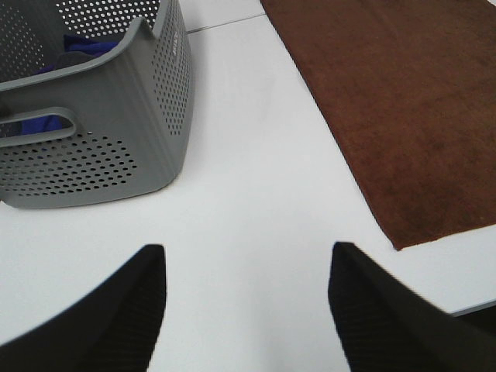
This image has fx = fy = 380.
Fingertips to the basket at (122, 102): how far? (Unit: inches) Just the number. 10.9
